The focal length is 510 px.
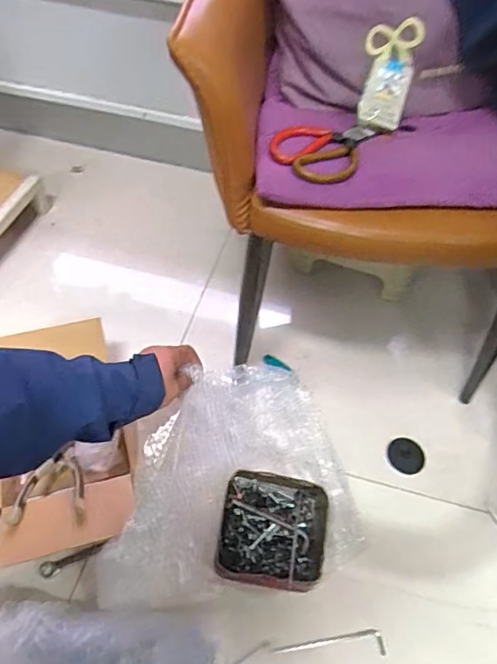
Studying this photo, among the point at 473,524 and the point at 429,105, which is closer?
the point at 429,105

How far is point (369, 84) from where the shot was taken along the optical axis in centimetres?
66.0

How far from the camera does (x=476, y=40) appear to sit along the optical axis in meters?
0.603

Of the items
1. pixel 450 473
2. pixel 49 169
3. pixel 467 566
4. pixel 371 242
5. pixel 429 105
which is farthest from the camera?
pixel 49 169

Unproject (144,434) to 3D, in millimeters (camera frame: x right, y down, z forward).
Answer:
(-142, 141, 692)

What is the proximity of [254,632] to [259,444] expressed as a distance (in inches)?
10.59

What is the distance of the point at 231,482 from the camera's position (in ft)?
2.663

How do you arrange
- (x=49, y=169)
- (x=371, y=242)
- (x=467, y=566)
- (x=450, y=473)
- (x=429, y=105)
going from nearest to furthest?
(x=371, y=242) < (x=429, y=105) < (x=467, y=566) < (x=450, y=473) < (x=49, y=169)

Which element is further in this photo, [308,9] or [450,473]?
[450,473]

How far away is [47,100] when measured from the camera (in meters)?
1.318

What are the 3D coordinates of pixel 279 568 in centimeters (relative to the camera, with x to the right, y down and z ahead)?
(4.6, 35.5, 75.9)

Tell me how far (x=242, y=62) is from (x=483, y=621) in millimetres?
842

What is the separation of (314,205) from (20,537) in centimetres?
60.1

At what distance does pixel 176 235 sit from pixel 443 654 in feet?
3.318

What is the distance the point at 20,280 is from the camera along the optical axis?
1234 mm

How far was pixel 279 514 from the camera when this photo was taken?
80.9 cm

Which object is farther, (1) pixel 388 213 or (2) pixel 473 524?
(2) pixel 473 524

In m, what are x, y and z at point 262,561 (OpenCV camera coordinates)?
(0.022, 0.346, 0.765)

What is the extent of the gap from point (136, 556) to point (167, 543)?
45 millimetres

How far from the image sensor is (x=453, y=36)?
0.648 metres

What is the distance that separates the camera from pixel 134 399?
0.590 metres

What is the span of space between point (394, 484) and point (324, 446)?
13.2 cm

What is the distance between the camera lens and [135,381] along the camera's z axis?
604 mm
